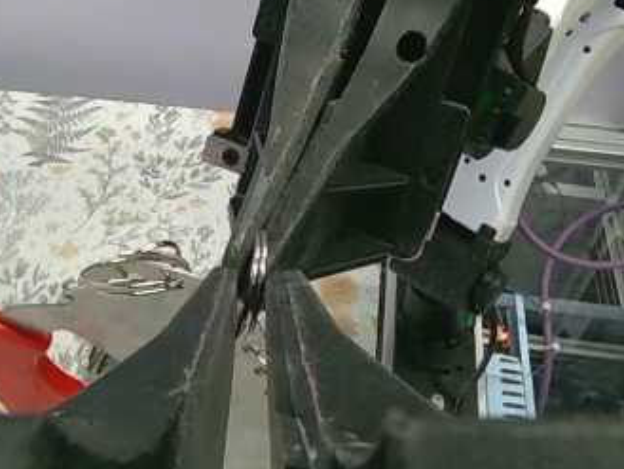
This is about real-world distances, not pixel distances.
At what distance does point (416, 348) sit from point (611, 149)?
0.37 metres

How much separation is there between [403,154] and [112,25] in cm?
71.8

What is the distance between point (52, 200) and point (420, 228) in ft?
2.03

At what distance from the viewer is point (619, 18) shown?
520mm

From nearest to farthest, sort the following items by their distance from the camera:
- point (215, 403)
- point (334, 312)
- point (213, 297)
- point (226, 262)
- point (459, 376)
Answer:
point (215, 403)
point (213, 297)
point (226, 262)
point (459, 376)
point (334, 312)

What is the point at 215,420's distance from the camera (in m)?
0.09

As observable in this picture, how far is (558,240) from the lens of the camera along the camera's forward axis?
76.5 centimetres

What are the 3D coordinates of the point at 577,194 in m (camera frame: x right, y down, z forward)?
(0.290, -0.045, 0.826)

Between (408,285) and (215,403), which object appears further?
(408,285)

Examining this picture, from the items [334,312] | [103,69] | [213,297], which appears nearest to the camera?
[213,297]

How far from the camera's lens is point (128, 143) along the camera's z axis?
2.699ft

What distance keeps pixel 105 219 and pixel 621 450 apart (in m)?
0.75

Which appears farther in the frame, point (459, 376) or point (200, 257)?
point (200, 257)

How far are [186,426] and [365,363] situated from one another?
0.099 ft

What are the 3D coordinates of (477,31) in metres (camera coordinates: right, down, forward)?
(0.050, -0.063, 0.227)

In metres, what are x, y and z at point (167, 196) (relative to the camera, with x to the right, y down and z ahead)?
(-0.154, -0.041, 0.776)

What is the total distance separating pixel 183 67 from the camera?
0.89 meters

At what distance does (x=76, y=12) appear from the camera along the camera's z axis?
839 mm

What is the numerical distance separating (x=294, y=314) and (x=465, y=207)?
1.526 feet

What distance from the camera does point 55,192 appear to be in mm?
769

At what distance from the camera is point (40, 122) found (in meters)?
0.84

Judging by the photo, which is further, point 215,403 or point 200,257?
point 200,257

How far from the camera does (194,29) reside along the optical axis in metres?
0.84
